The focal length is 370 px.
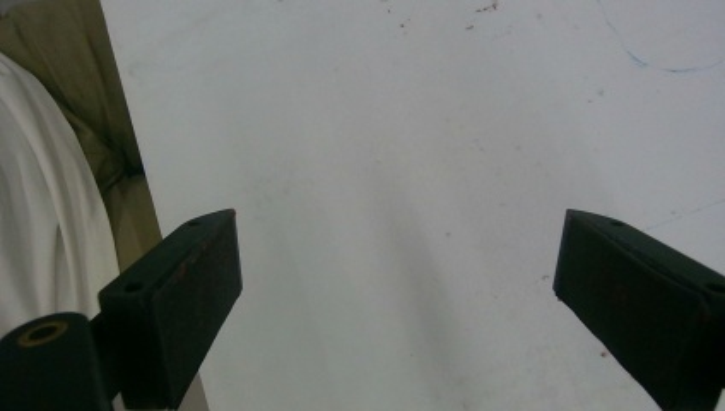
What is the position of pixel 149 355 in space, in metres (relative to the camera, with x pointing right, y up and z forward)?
(-0.036, -0.025, 0.062)

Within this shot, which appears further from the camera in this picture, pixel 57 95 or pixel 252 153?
pixel 57 95

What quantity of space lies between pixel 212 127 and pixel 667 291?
0.236 metres

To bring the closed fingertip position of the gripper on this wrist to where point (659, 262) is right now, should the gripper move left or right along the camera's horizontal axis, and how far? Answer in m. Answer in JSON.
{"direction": "right", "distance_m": 0.046}

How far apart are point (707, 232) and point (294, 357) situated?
23.6 cm

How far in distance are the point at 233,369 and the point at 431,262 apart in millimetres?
130

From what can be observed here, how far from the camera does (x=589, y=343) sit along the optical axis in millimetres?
198

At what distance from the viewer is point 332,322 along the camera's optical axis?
0.213 metres

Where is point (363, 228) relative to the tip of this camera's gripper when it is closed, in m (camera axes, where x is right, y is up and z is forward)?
(-0.008, -0.007, 0.106)

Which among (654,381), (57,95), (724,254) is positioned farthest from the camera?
(57,95)

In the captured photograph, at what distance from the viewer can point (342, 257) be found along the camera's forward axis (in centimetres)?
21.7

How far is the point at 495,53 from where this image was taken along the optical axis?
22.4cm

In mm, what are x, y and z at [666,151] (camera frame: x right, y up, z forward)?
(171, 30, 207)

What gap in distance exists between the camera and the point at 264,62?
23.8cm

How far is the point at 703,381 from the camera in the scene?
63mm

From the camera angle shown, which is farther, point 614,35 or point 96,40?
point 96,40

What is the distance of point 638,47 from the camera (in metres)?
0.216

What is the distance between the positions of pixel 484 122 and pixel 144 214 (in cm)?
30.7

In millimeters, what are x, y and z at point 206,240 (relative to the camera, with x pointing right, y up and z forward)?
(-33, -8, 79)

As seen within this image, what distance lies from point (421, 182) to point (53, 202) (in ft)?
0.941

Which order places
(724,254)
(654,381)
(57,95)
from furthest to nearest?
(57,95), (724,254), (654,381)

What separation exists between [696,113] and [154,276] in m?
0.274

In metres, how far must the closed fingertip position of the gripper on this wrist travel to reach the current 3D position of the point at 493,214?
0.120

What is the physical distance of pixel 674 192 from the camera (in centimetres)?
20.3

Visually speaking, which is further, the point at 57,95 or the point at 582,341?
the point at 57,95

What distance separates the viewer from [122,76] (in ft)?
0.813

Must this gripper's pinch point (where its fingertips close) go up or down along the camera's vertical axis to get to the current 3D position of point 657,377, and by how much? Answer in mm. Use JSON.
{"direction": "down", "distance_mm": 25}
